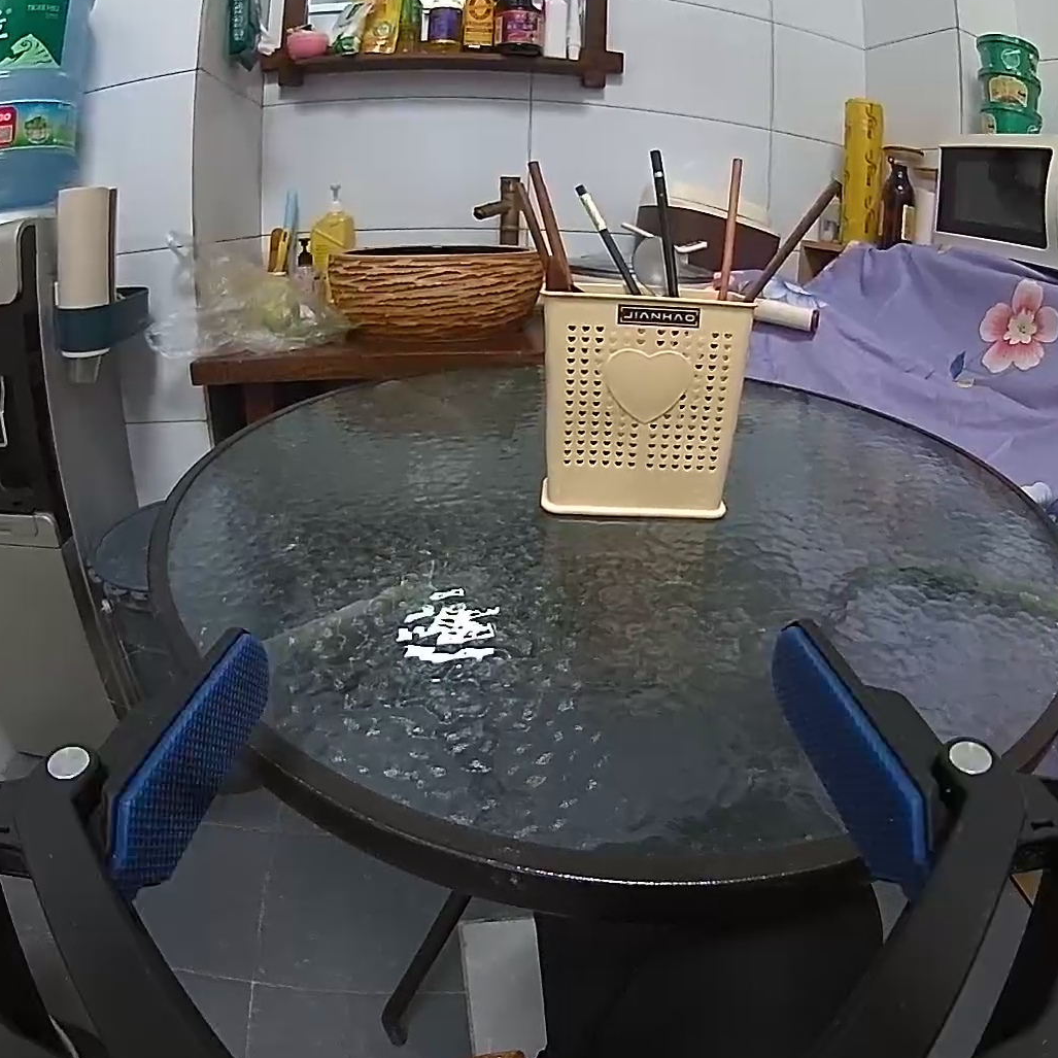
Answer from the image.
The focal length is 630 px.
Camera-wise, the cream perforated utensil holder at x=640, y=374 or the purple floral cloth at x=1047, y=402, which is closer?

The cream perforated utensil holder is closer to the camera.

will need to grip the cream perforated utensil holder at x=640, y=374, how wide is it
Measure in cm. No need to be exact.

Best guess: 13 centimeters.

